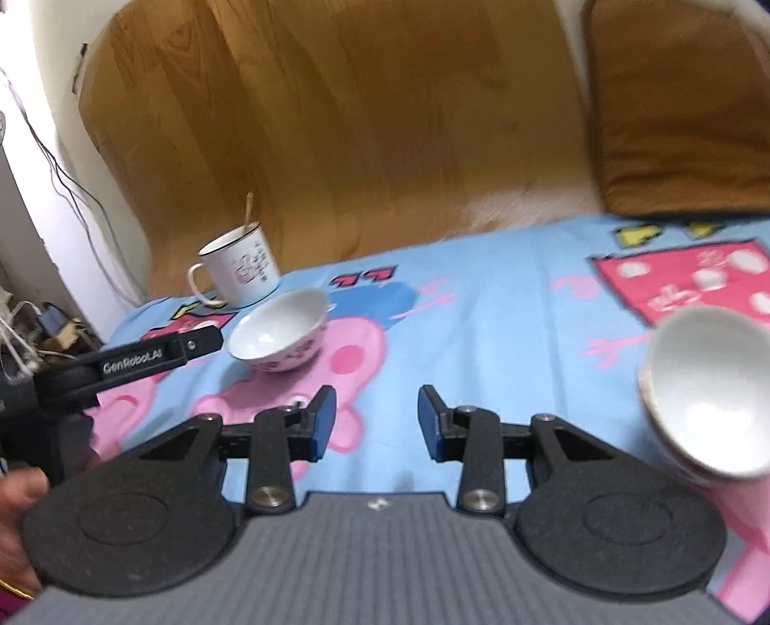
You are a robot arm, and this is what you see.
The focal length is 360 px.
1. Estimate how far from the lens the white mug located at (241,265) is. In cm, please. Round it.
42
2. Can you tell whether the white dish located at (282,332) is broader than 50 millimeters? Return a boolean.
True
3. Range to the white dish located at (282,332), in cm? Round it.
31
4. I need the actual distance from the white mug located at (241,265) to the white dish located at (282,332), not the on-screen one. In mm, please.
154
